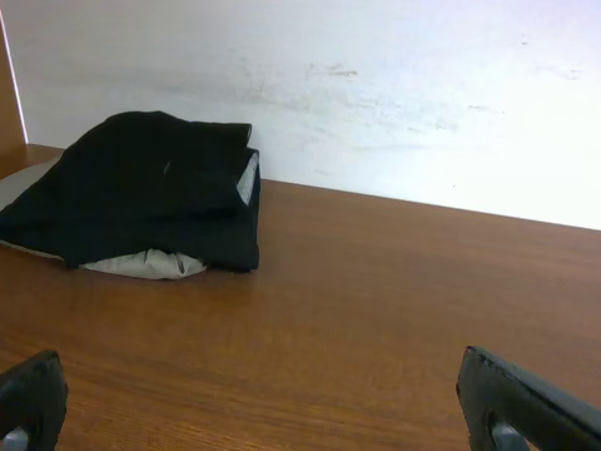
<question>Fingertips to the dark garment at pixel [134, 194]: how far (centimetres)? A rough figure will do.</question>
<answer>From the fingertips, the distance to the dark garment at pixel [134, 194] comes to 39 centimetres.</answer>
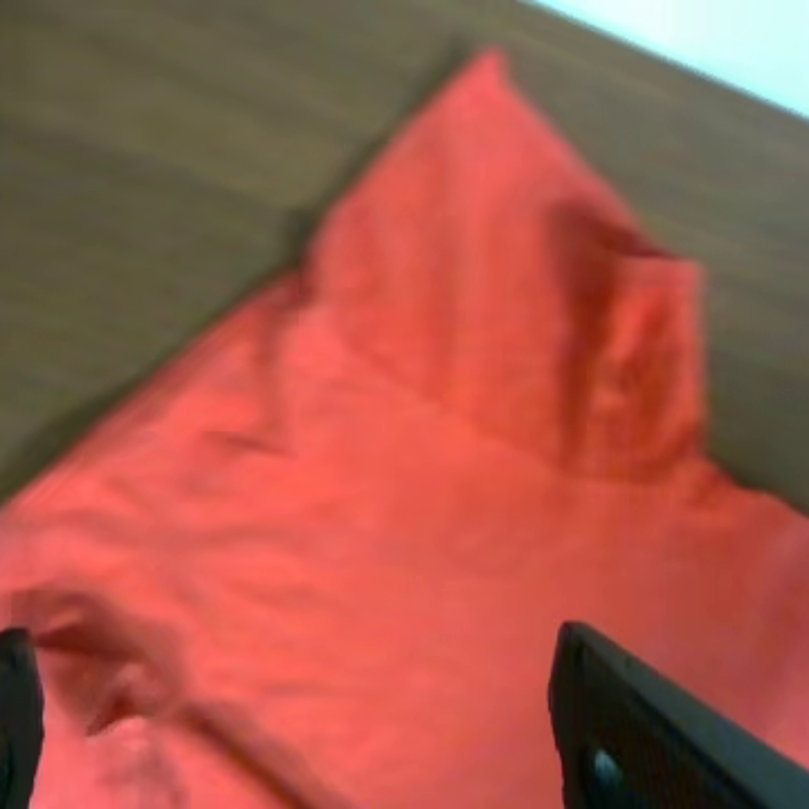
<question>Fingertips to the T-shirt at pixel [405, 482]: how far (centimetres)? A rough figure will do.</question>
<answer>From the fingertips, the distance to the T-shirt at pixel [405, 482] comes to 23 centimetres.</answer>
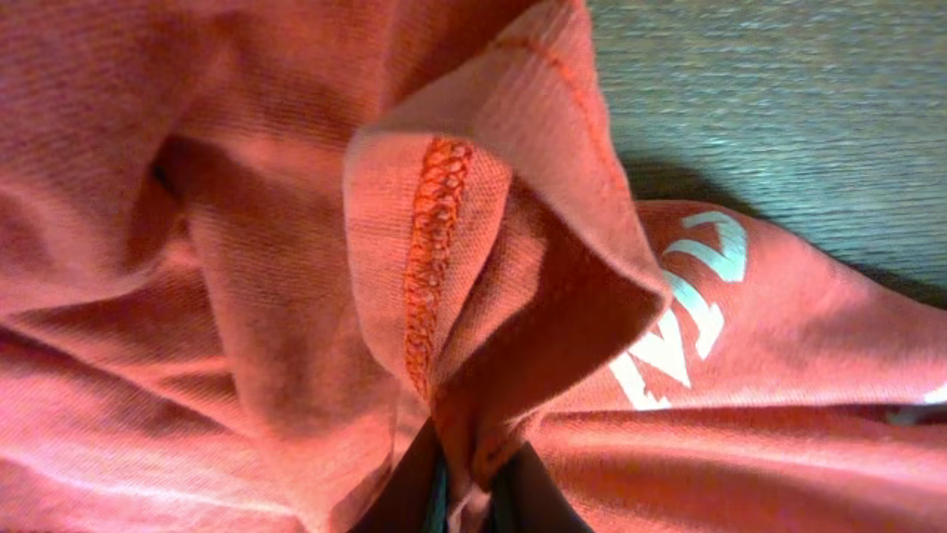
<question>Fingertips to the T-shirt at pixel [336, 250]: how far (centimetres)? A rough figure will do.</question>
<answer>From the fingertips, the distance to the T-shirt at pixel [336, 250] comes to 5 centimetres.</answer>
